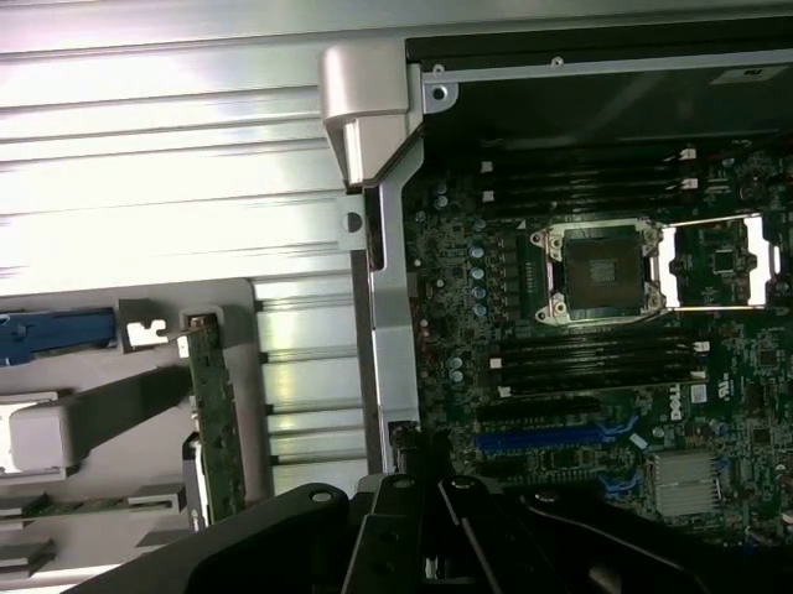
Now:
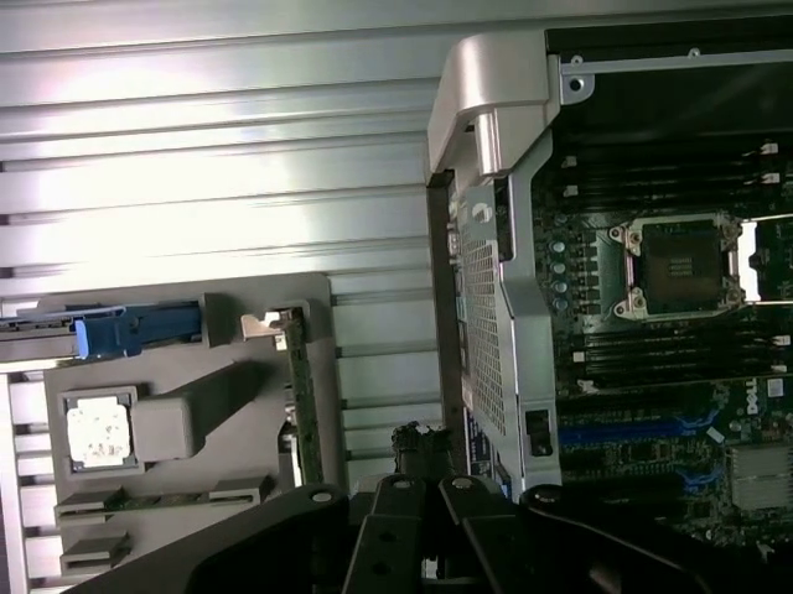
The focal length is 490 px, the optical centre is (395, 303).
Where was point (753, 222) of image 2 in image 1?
[672, 227]
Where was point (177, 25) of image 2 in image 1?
[99, 30]
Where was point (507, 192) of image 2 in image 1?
[379, 201]
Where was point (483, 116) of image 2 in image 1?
[349, 126]
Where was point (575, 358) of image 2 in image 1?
[492, 364]
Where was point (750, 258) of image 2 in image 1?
[670, 263]
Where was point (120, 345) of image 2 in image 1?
[2, 354]
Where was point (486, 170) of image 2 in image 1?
[353, 179]
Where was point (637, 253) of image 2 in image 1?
[558, 258]
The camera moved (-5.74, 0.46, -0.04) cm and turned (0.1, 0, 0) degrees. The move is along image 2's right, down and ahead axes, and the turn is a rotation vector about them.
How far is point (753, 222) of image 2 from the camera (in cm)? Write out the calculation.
In image 1: (672, 227)
Lens distortion: small
Corrected for the turn = (672, 227) rotated by (-0.1, 0, 0) degrees = (672, 228)
Parallax in x = 672 - 753 = -81 px
Pixels from centre = 672 - 395 = 277 px
Depth = (focal length · move right - pixels from centre · move ahead) / parallax = (490 · (-5.74) - 277 · (-0.04)) / (-81) = (-2812.6 - (-11.08)) / (-81) = -2801.52 / (-81) = 34.6 cm
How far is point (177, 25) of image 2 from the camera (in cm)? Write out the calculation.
In image 1: (99, 30)
Lens distortion: small
Corrected for the turn = (99, 30) rotated by (-0.1, 0, 0) degrees = (99, 31)
Parallax in x = 99 - 177 = -78 px
Pixels from centre = 99 - 395 = -296 px
Depth = (focal length · move right - pixels from centre · move ahead) / parallax = (490 · (-5.74) - (-296) · (-0.04)) / (-78) = (-2812.6 - 11.84) / (-78) = -2824.44 / (-78) = 36.2 cm
